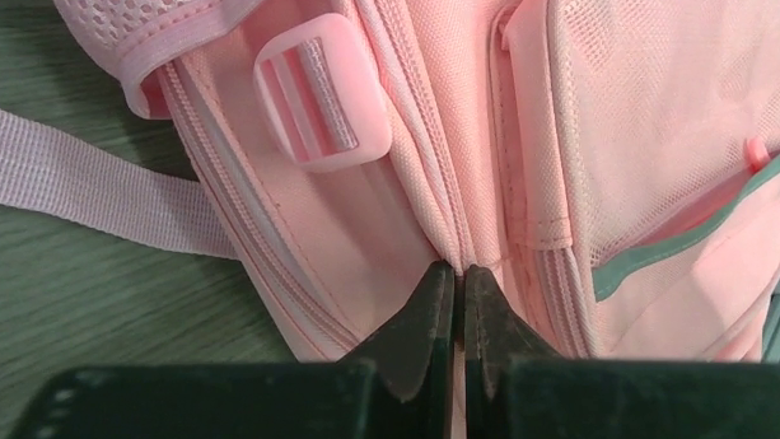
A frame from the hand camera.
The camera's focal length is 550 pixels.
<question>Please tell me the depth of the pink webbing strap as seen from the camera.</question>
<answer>It's roughly 152 millimeters from the lens.</answer>
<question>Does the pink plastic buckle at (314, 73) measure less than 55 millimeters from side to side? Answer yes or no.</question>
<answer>yes</answer>
